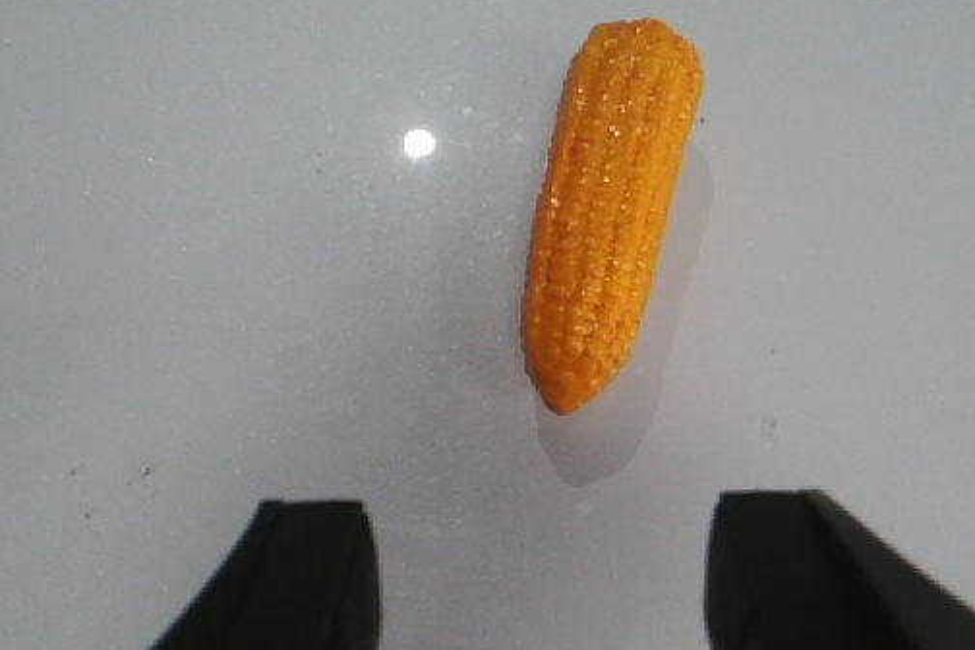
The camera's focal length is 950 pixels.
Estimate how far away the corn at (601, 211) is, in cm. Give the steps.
Real size ≈ 13.3 cm
Endpoints: (552, 409), (649, 21)
Size in the image = √((649 − 552)² + (409 − 21)²) = 400 px
Distance from the camera = focal length × real size / size in the image = 950 × 13.3 / 400 = 31.6 cm
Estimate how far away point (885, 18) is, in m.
0.368
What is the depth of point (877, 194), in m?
0.339
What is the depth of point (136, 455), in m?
0.307
